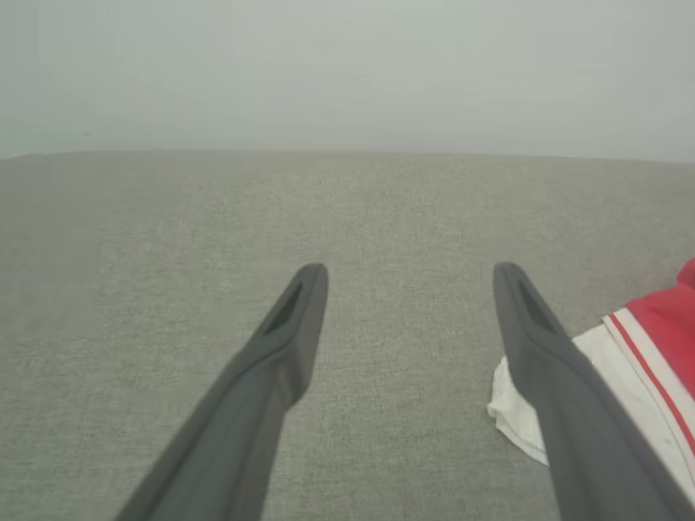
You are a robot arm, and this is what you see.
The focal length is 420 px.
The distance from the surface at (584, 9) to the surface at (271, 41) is 392 millimeters.
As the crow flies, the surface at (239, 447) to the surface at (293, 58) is 542 millimeters.
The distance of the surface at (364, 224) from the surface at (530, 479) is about 213 millimeters.
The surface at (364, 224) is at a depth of 341 millimeters.
